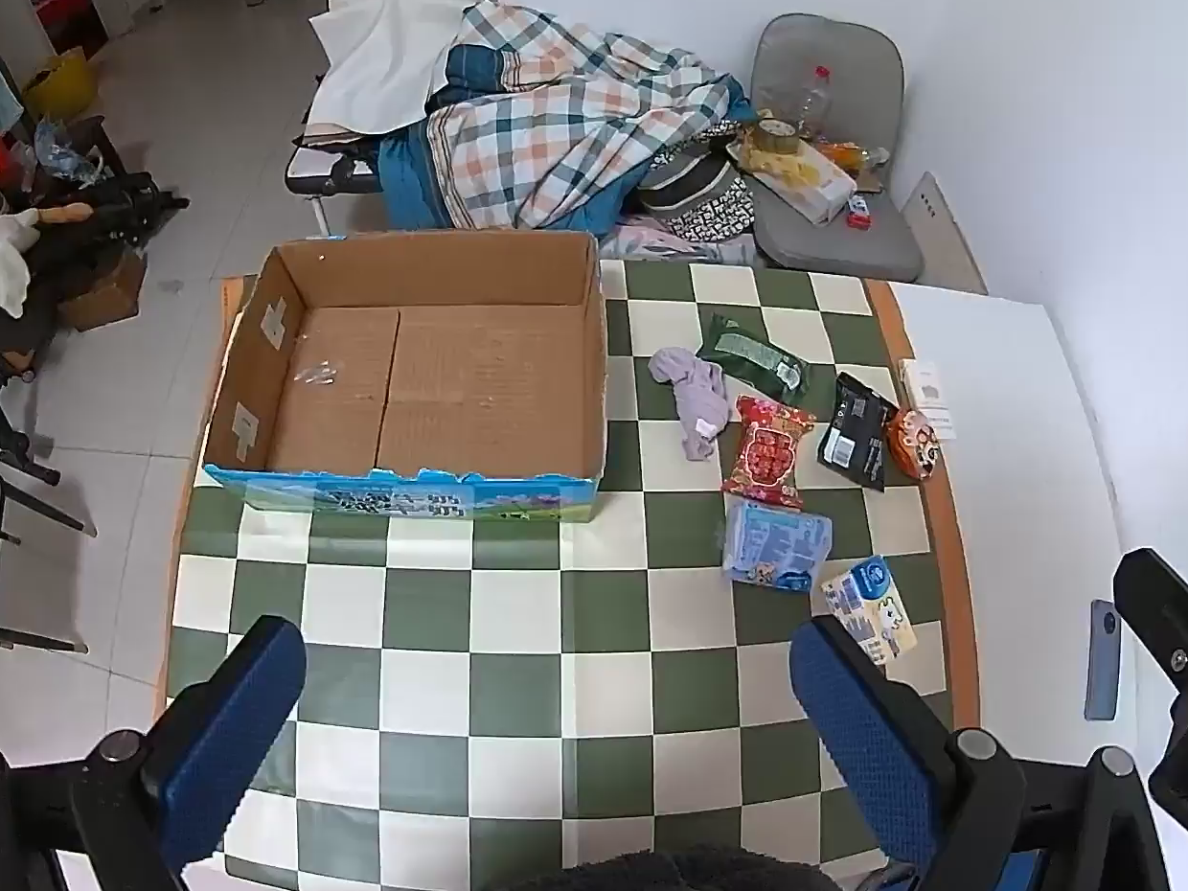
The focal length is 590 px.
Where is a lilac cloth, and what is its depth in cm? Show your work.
Position in the image: (695, 393)
Endpoints: (675, 347), (716, 441)
Size in pixels = √((716 − 675)² + (441 − 347)²) = 103 px
Real size ≈ 10.0 cm
Distance from the camera = focal length × real size ÷ size in pixels = 590 × 10.0 ÷ 103 = 57.3 cm
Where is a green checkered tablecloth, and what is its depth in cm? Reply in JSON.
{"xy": [447, 657], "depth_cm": 49.1}
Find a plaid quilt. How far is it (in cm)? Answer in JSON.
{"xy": [561, 120], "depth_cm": 101.7}
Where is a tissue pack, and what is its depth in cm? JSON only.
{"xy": [873, 599], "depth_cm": 44.9}
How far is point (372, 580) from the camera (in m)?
0.52
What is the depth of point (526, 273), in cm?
58.7
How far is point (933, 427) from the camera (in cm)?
58.5
